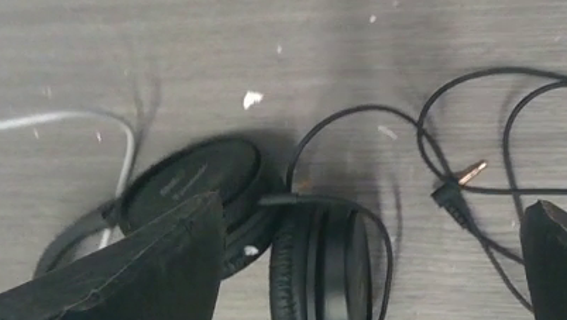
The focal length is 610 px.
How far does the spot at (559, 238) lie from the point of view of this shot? Approximately 11.3 centimetres.
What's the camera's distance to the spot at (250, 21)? Approximately 27.9 centimetres.
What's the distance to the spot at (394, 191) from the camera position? Approximately 27.9 centimetres.
